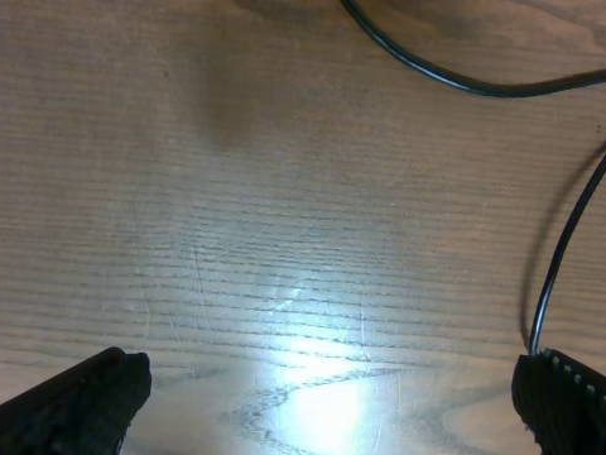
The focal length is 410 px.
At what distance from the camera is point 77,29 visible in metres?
0.185

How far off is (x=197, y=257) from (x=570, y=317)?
0.718 feet

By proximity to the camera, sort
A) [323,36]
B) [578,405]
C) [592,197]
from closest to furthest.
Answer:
[578,405] < [323,36] < [592,197]

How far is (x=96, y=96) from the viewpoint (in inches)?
7.60

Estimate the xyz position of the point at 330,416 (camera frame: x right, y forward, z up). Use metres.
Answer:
(0.017, 0.245, -0.114)

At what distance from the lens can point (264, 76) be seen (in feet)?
0.633

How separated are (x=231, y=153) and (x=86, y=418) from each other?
0.462 feet

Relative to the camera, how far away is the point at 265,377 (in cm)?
23.6

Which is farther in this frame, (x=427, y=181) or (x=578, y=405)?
(x=427, y=181)

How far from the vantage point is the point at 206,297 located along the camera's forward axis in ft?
0.726

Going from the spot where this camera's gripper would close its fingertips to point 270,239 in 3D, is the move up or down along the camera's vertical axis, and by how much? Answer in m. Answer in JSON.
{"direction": "up", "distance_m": 0.028}

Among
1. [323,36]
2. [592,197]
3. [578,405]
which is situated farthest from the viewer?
[592,197]

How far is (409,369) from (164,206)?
0.165 m

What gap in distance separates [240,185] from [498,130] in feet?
0.439

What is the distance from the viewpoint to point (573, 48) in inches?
7.62

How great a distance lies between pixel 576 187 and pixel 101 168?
9.66 inches

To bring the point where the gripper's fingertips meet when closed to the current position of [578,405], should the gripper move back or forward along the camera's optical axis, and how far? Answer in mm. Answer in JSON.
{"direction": "back", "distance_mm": 21}

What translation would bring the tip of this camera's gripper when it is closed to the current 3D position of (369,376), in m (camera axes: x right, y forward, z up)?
(0.033, 0.143, -0.053)

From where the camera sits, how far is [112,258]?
214 millimetres

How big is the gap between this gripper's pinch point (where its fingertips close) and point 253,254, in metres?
0.127

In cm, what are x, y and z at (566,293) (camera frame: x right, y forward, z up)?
(15.6, 23.0, -3.9)

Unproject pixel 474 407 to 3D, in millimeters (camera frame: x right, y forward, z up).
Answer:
(107, 248, -113)

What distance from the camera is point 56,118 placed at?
0.195 metres

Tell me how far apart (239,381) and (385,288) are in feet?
0.323

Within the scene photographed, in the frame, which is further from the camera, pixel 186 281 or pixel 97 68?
pixel 186 281

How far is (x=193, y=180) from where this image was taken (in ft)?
0.672

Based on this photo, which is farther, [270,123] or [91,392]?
[270,123]
